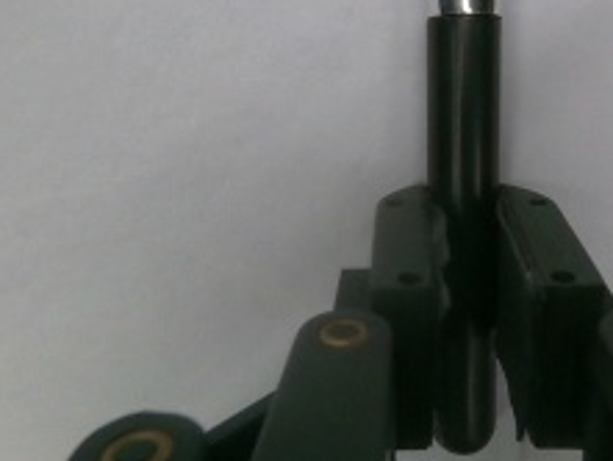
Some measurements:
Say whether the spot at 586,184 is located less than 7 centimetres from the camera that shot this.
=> nope
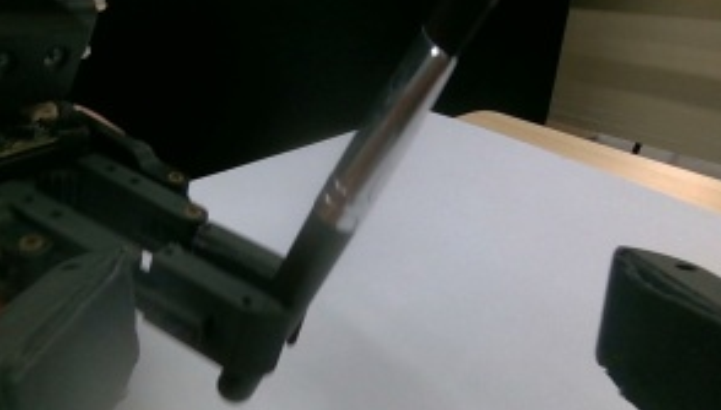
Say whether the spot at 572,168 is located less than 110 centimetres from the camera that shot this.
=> yep
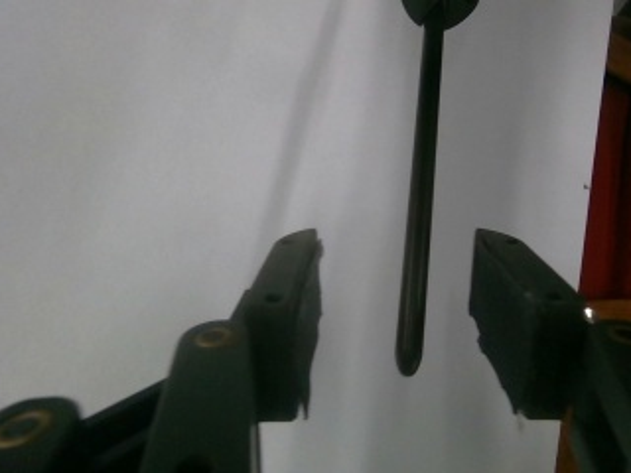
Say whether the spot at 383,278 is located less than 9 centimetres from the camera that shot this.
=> nope
